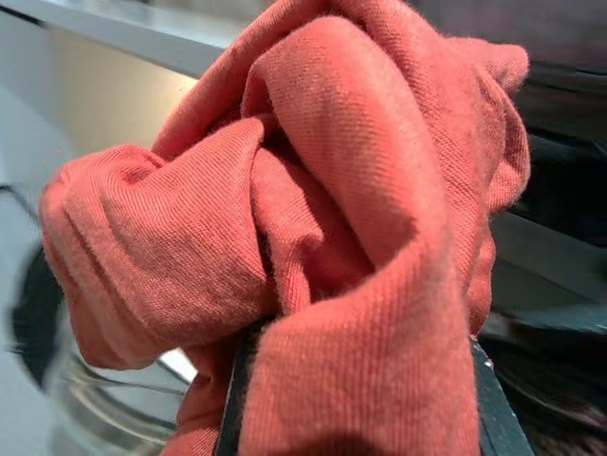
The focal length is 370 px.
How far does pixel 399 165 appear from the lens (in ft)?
0.209

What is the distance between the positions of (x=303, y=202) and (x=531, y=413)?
1.313 feet

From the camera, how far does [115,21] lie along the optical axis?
501 mm

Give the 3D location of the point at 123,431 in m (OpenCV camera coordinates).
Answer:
(-0.191, 0.215, 0.393)

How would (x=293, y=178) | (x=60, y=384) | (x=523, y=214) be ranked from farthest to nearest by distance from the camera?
(x=60, y=384), (x=523, y=214), (x=293, y=178)

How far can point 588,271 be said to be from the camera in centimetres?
27.4

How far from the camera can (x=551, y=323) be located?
1.002 feet

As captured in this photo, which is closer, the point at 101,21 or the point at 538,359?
the point at 538,359

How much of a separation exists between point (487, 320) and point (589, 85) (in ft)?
0.671

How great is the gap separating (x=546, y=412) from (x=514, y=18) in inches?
13.33

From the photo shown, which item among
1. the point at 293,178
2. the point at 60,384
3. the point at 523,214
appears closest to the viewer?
the point at 293,178

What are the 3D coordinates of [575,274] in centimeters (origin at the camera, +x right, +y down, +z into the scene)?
(20.5, 3.4, 28.0)

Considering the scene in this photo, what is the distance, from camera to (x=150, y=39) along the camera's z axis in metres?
0.457

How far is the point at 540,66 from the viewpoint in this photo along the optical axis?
0.257 meters

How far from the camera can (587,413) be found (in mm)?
320

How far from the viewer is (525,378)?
1.123 ft

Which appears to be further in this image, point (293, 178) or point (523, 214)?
point (523, 214)

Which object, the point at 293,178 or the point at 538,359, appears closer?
the point at 293,178

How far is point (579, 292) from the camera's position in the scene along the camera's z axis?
0.928 feet

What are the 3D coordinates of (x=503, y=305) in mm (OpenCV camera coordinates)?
(175, 67, 327)

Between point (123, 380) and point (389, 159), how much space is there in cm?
45.0

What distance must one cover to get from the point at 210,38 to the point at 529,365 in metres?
0.460

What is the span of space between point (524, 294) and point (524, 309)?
14mm
